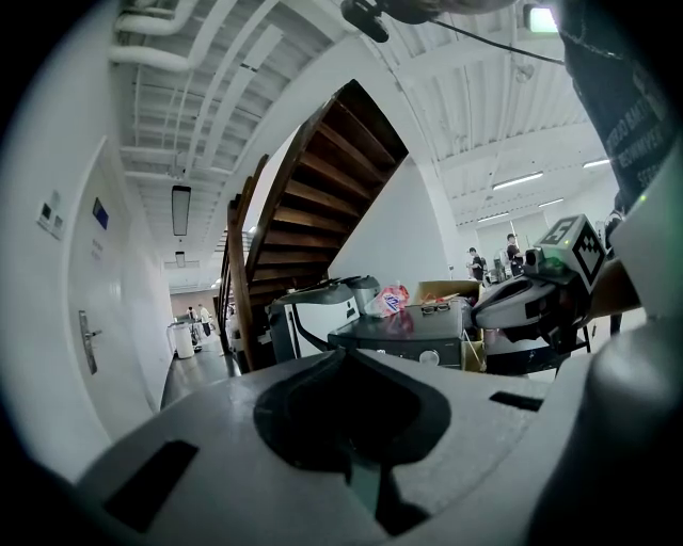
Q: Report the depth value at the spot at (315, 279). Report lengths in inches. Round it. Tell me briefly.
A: From the lens, the spot at (315, 279) is about 105 inches away.
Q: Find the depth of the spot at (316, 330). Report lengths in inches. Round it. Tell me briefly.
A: The spot at (316, 330) appears at a camera distance of 41 inches.
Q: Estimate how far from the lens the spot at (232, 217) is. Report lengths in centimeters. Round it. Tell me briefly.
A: In camera coordinates, the spot at (232, 217) has a depth of 172 centimeters.
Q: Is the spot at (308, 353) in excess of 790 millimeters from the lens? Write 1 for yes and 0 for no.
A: 1
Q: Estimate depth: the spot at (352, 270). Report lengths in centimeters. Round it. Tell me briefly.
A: Measured from the camera, the spot at (352, 270) is 236 centimeters away.
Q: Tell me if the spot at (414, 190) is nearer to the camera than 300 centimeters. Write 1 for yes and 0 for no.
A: 1
